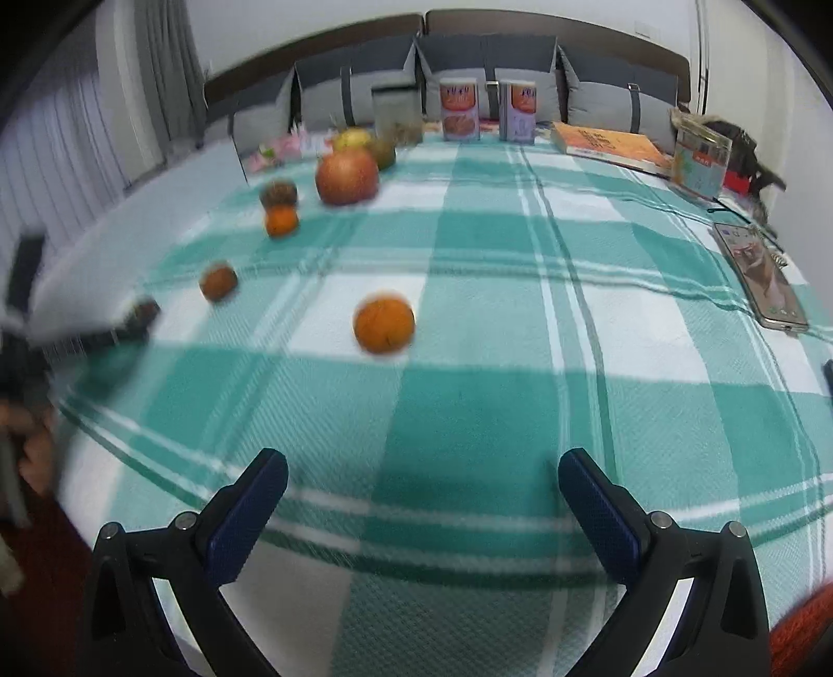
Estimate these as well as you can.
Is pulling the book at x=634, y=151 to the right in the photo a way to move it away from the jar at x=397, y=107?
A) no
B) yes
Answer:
B
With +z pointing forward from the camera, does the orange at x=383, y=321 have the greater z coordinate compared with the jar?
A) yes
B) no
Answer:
B
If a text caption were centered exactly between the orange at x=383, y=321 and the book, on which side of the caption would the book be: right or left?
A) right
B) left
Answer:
A
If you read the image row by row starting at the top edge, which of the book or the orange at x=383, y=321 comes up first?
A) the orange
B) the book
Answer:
B
